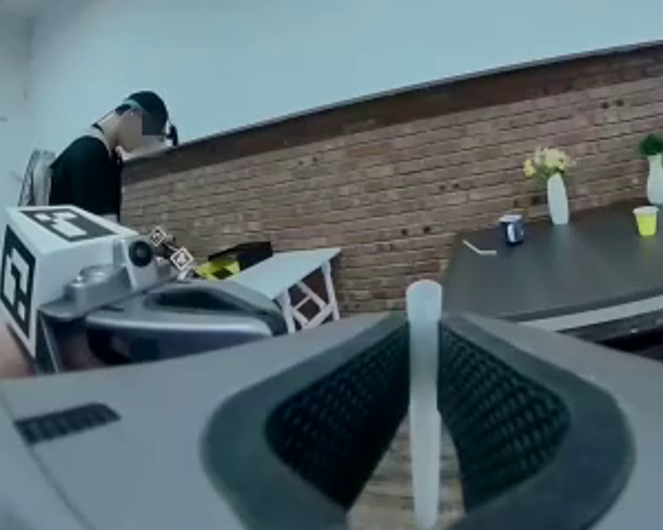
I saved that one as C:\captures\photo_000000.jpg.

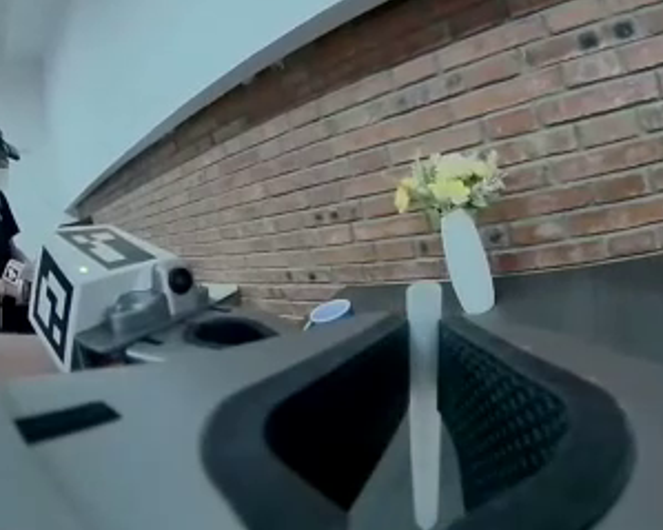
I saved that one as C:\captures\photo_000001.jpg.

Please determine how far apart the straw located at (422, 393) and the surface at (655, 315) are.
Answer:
It comes to 0.50 m.
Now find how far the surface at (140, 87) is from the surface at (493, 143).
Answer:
~1.38 m
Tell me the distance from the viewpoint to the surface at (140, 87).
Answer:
1.23 m.
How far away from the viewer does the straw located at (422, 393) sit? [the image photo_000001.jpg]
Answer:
0.12 m from the camera.
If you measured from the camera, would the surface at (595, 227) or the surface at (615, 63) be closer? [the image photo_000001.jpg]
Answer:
The surface at (615, 63) is nearer.
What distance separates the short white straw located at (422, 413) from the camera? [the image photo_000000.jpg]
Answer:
Approximately 0.12 m.
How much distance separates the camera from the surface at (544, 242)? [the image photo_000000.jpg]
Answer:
Somewhere near 1.00 m.
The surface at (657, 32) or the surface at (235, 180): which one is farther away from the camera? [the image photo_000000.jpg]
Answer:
The surface at (235, 180) is further.
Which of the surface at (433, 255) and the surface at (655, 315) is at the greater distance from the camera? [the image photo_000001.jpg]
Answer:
Looks like the surface at (433, 255).
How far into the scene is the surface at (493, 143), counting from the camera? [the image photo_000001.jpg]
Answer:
Close to 0.60 m.
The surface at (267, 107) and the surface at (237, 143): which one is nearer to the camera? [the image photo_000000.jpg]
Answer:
The surface at (267, 107) is closest.
